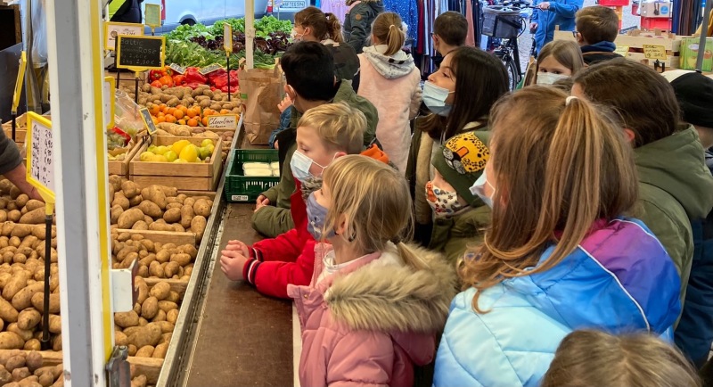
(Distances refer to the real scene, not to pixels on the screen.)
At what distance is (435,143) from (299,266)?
3.53ft

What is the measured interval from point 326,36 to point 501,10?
17.7 feet

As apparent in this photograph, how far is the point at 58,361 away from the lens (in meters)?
2.38

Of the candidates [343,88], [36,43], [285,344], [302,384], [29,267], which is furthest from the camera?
[36,43]

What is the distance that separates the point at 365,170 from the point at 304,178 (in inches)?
28.4

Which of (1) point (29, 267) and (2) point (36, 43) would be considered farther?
(2) point (36, 43)

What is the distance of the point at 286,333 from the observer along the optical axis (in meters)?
2.39

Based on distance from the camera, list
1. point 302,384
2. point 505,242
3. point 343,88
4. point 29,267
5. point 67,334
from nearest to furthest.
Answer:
point 67,334
point 505,242
point 302,384
point 29,267
point 343,88

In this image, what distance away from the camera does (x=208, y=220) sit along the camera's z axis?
3492 mm

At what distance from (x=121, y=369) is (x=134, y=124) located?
3219 mm

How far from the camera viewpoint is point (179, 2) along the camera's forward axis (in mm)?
14125

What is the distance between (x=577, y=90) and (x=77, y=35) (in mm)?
1478

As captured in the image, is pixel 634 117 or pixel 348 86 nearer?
pixel 634 117

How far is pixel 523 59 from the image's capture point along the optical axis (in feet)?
41.2

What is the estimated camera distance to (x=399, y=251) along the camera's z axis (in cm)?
200

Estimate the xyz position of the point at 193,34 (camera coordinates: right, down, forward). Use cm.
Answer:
(-234, -229, 1023)

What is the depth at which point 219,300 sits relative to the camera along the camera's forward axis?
8.57ft

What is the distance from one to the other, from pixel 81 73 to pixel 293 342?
4.34 ft

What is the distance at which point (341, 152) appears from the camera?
270 cm

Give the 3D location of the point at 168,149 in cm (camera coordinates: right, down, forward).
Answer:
(-111, -26, 418)

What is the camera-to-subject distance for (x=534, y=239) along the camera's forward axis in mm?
1486

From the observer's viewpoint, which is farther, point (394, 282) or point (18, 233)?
point (18, 233)

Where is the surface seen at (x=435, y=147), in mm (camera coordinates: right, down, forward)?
(362, -211, 3264)
